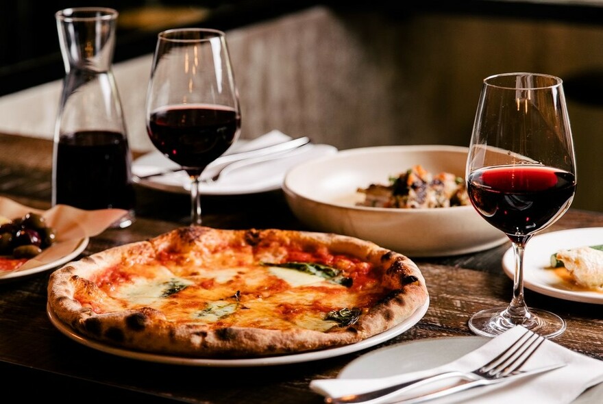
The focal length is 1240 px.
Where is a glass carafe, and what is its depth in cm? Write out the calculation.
Position in the image: (91, 118)
Endpoints: (83, 9), (114, 226)
Span in pixels = sqrt((114 - 83)**2 + (226 - 9)**2) = 219 px
Real span ~ 22.2 cm
Depth = focal length * real span / span in pixels = 1240 * 22.2 / 219 = 125.7 cm
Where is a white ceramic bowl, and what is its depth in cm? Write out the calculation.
Position in the image: (386, 225)
Endpoints: (285, 178), (505, 235)
Span in pixels = sqrt((505 - 285)**2 + (235 - 178)**2) = 227 px
Real span ~ 21.6 cm
Depth = focal length * real span / span in pixels = 1240 * 21.6 / 227 = 118.0 cm
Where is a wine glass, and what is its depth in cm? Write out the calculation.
Position in the image: (521, 179)
Endpoints: (514, 325), (523, 72)
Span in pixels = sqrt((523 - 514)**2 + (325 - 72)**2) = 253 px
Real span ~ 19.5 cm
Depth = focal length * real span / span in pixels = 1240 * 19.5 / 253 = 95.6 cm
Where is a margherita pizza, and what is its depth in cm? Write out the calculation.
Position in the image: (237, 292)
Endpoints: (48, 297), (426, 289)
Span in pixels = sqrt((426 - 48)**2 + (297 - 289)**2) = 378 px
Real span ~ 30.7 cm
Depth = focal length * real span / span in pixels = 1240 * 30.7 / 378 = 100.7 cm
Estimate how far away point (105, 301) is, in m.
0.991
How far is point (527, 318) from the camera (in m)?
0.984
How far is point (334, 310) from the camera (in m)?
0.968
